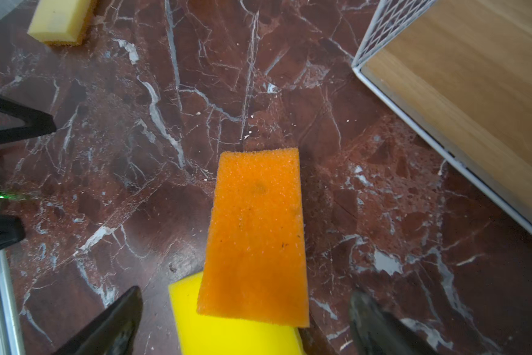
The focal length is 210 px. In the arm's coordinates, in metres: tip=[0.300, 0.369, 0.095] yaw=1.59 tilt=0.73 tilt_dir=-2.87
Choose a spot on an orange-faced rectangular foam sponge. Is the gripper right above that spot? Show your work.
Orange-faced rectangular foam sponge: pixel (255, 235)
Going straight down, the gripper lands at: (253, 278)
Error right in the image ≈ 0.000 m
Error up in the image ≈ 0.025 m
Image right, in the arm's axes = (cos(yaw), sin(yaw)) = (cos(1.59), sin(1.59)) = (-0.019, 1.000)
Image up, in the arm's axes = (-sin(yaw), cos(yaw)) = (-1.000, -0.019)
Move = error right * image right + error up * image up = 0.000 * (-0.019, 1.000) + 0.025 * (-1.000, -0.019) = (-0.025, 0.000) m
New position = tip + move = (0.300, 0.369) + (-0.025, 0.000) = (0.275, 0.369) m
Length of the move = sqrt((-0.025)^2 + 0.000^2) = 0.025 m
Lined up (within 0.02 m)? 0.025 >= 0.02, so no
